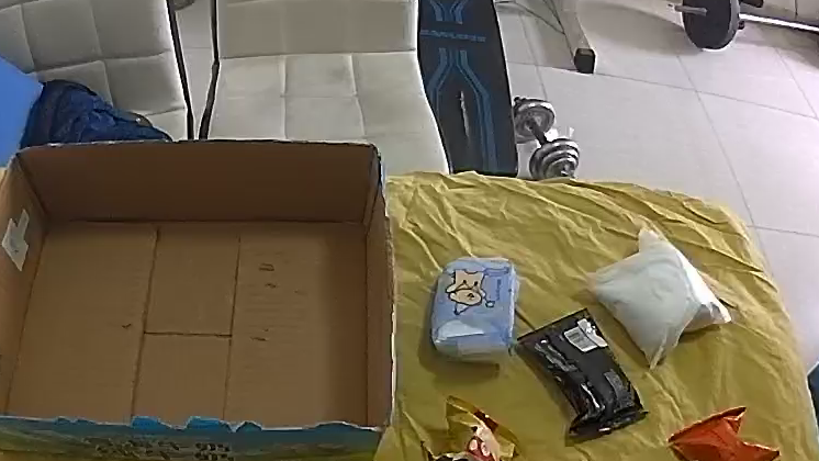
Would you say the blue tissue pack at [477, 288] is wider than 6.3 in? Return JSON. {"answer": false}
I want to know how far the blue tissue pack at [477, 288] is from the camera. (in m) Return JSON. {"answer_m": 0.580}
